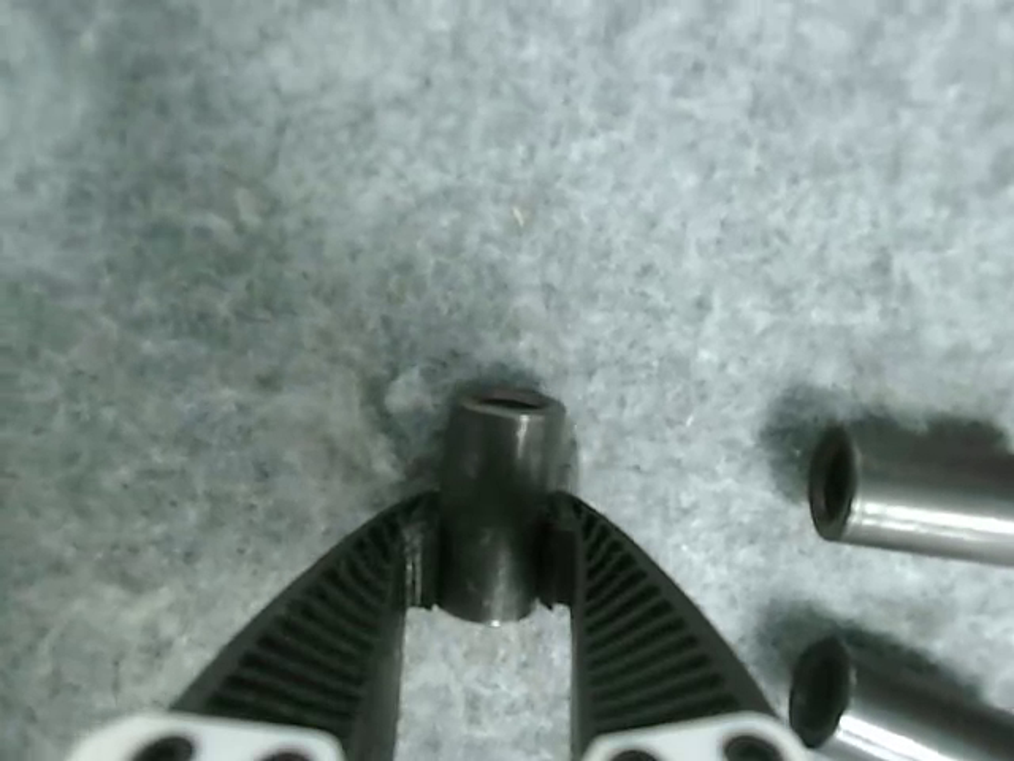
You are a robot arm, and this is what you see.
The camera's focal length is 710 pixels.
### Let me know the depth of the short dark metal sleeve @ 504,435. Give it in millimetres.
104 millimetres.

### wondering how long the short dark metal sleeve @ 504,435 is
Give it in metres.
0.036 metres.

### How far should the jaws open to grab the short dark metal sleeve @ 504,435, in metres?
0.016 metres.

